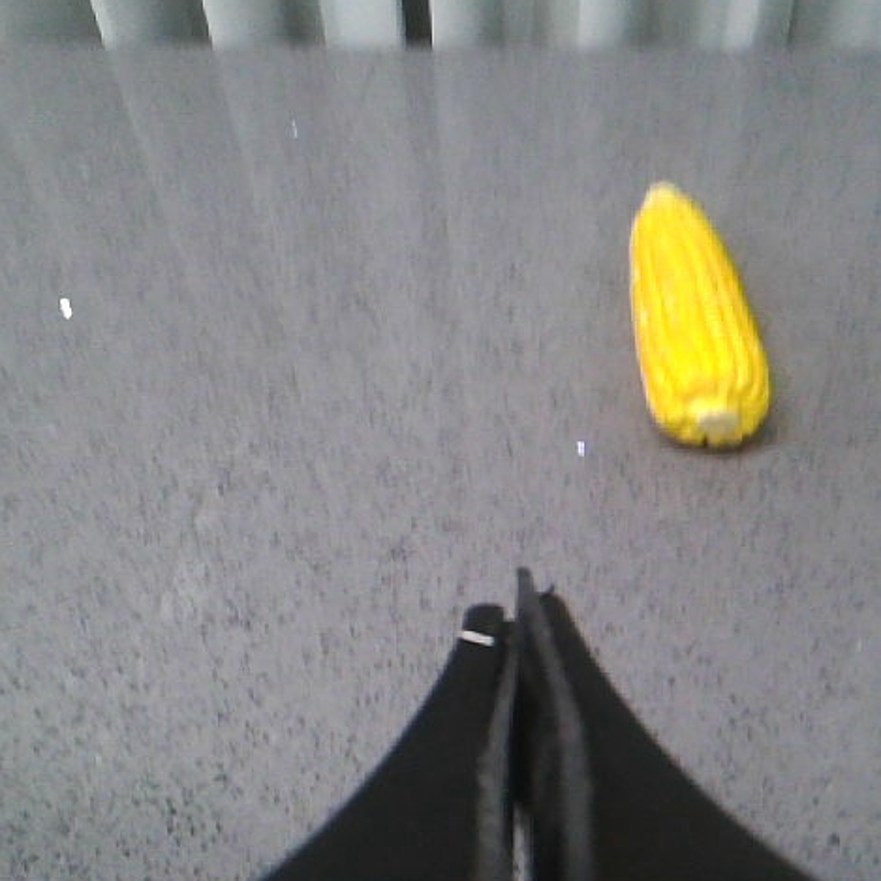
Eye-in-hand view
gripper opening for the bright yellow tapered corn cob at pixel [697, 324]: 5.1 cm
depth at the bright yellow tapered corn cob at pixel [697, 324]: 38.8 cm
